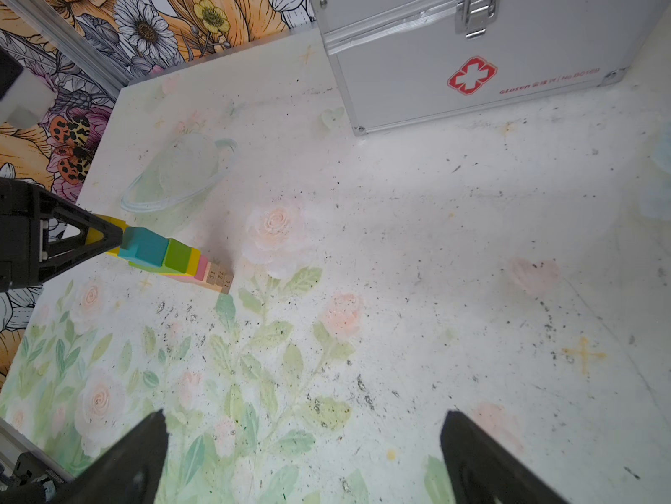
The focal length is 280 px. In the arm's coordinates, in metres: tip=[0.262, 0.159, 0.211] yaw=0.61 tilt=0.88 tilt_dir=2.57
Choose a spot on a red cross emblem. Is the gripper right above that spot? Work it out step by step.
Red cross emblem: pixel (478, 70)
Where the gripper would land: (391, 389)
Offset right in the image ≈ 0.115 m
Offset up in the image ≈ 0.266 m
Image right, in the arm's axes = (cos(yaw), sin(yaw)) = (cos(0.61), sin(0.61)) = (0.820, 0.573)
Image up, in the arm's axes = (-sin(yaw), cos(yaw)) = (-0.573, 0.820)
Move = offset right · image right + offset up · image up = 0.115 · (0.820, 0.573) + 0.266 · (-0.573, 0.820) = (-0.058, 0.284) m
Target = tip + move = (0.262, 0.159) + (-0.058, 0.284) = (0.204, 0.443) m
Distance to move = √((-0.058)² + 0.284²) = 0.290 m
Lined up (within 0.02 m)? 0.290 ≥ 0.02, so no
